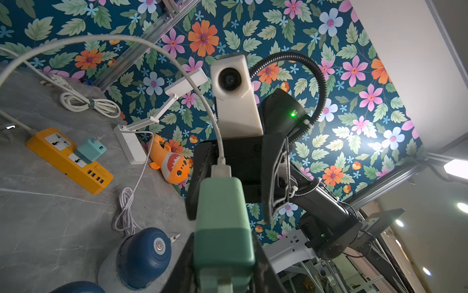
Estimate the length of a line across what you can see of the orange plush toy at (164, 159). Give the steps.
True span: about 17.8 cm
Edges: (151, 148), (185, 178)
Span in pixels = sqrt((185 - 151)^2 + (178 - 148)^2) = 45 px
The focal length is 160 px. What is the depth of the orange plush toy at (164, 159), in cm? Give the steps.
Distance from the camera = focal length * true span / span in pixels = 160 * 17.8 / 45 = 63.3 cm
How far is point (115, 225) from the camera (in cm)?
38.2
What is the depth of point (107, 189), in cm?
42.6
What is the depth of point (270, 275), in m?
0.063
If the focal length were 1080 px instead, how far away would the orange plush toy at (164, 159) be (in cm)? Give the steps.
Distance from the camera = focal length * true span / span in pixels = 1080 * 17.8 / 45 = 427.2 cm
